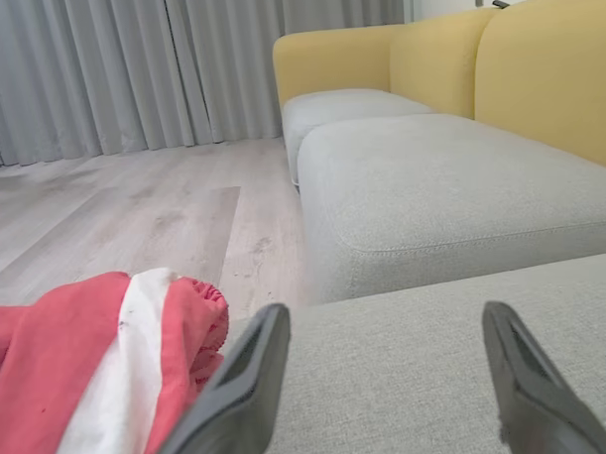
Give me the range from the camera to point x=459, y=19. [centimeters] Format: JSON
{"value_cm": 175.1}

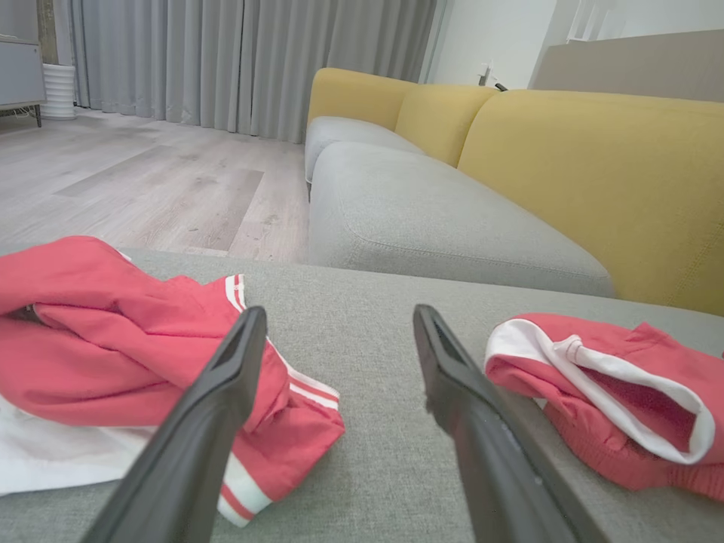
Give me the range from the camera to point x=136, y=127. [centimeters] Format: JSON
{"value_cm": 273.5}

